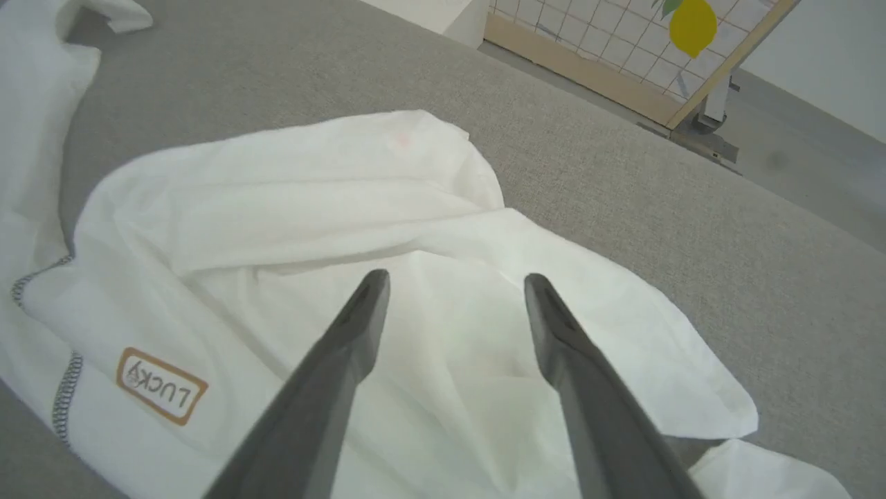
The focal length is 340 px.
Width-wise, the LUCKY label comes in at 0.9 inches.
